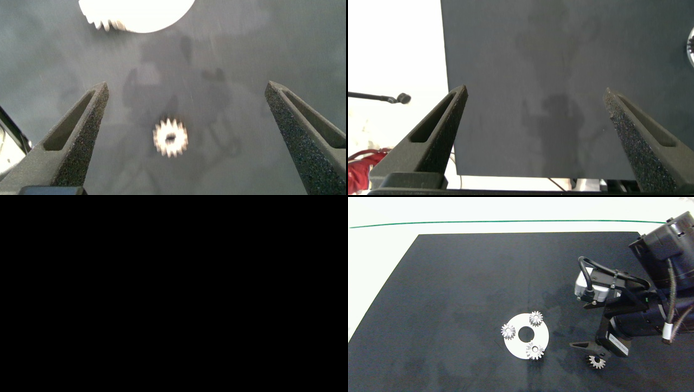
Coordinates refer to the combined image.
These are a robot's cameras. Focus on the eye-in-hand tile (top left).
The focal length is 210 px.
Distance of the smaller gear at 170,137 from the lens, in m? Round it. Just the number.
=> 0.25
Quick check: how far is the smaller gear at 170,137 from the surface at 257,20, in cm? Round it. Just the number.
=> 17
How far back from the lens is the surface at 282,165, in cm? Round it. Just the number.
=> 28
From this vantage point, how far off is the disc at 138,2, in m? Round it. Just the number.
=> 0.23
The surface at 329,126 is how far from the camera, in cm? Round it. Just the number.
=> 9
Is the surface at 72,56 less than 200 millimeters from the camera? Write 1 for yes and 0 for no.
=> 0
